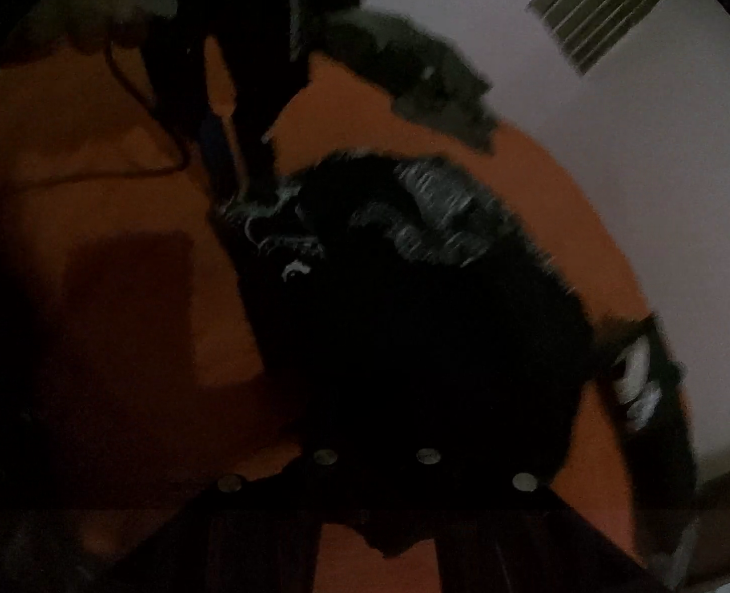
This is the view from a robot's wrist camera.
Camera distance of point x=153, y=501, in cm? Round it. 11cm.
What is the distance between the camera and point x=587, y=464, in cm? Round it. 23cm.
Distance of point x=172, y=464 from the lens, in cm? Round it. 13cm.
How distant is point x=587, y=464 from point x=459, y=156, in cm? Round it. 43cm.
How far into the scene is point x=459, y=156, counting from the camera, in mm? 394mm.
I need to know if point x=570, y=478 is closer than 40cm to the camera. Yes.
